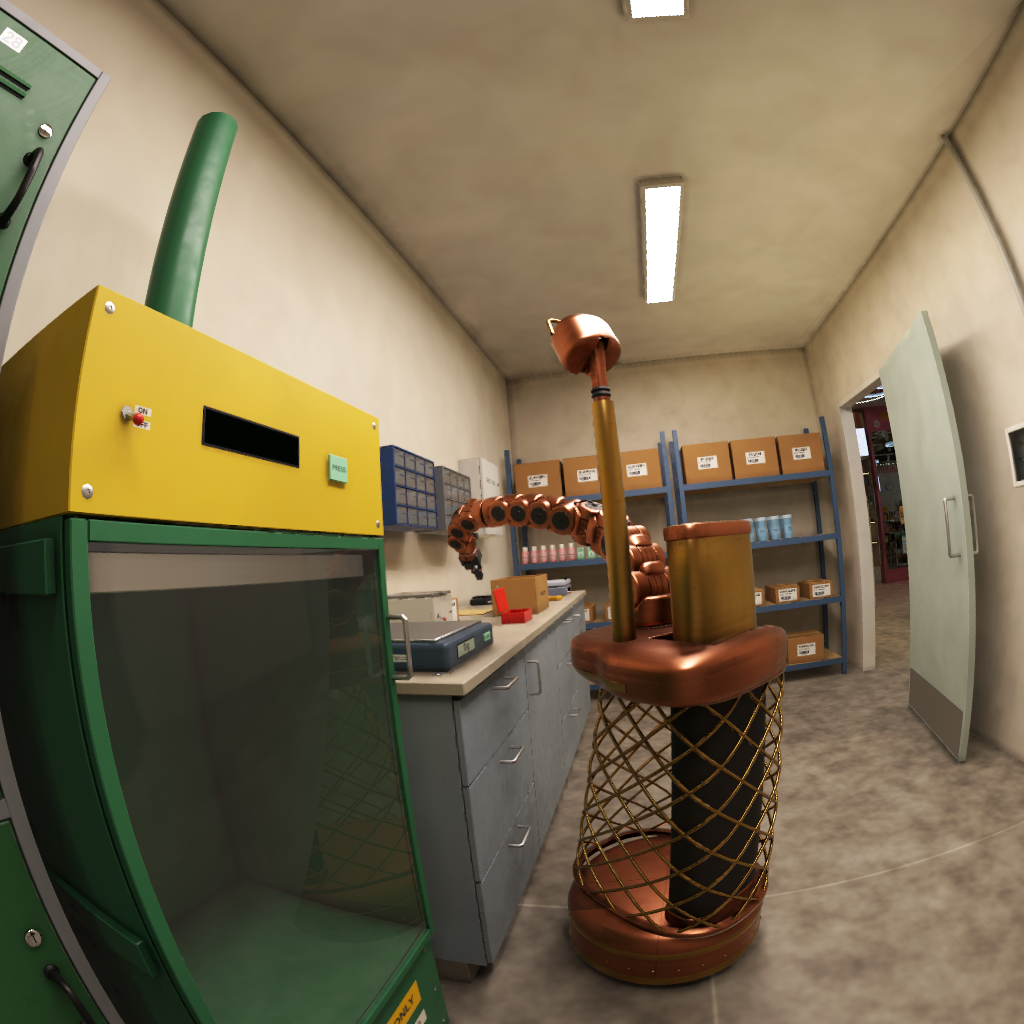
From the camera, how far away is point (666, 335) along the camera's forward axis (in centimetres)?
367.8

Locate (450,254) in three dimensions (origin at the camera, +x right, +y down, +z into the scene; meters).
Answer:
(-0.326, -1.364, 2.453)

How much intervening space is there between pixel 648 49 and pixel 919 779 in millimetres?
3006

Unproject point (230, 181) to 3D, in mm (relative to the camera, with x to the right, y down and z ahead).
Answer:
(-855, -1004, 1155)

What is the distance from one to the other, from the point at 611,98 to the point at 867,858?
9.240ft

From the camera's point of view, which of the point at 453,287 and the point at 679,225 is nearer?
the point at 679,225

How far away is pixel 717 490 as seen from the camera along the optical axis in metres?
3.848

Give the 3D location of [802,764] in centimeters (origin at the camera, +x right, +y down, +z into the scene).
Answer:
(140.7, 122.3, 198.1)

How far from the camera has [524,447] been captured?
4.423 metres

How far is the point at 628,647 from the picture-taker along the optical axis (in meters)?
0.982

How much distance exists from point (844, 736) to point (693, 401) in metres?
2.905

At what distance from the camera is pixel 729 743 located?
944mm

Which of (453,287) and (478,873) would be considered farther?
(453,287)

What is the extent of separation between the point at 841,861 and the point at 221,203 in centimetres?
285.0

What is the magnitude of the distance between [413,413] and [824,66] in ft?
7.871

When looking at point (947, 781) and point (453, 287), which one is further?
point (453, 287)

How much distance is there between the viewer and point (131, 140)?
0.766 meters

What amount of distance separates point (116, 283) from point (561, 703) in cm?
220.5

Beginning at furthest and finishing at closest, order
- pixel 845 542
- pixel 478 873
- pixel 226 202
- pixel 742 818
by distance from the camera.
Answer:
1. pixel 845 542
2. pixel 226 202
3. pixel 478 873
4. pixel 742 818

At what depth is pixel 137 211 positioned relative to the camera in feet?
2.761

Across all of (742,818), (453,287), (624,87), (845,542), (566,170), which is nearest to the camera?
(742,818)

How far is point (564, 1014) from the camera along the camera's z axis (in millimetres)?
800

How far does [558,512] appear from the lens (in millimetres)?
1405
